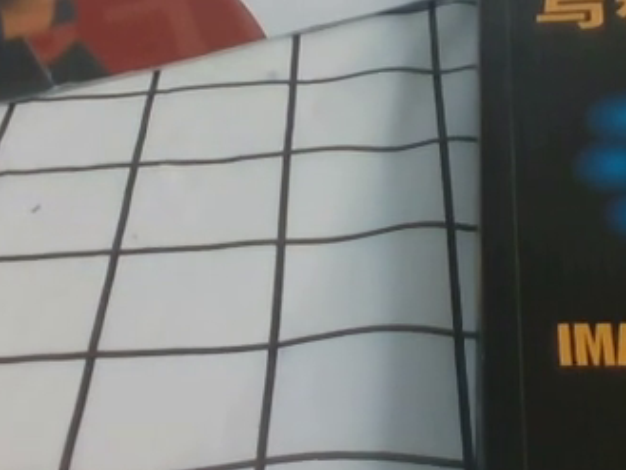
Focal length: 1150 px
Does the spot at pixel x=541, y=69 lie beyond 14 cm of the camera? Yes
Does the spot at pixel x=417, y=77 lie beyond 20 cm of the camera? Yes
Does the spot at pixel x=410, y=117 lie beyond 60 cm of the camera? No
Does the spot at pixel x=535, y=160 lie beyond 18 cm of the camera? Yes
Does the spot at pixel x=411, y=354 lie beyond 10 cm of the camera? Yes
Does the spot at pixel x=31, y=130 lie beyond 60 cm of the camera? No
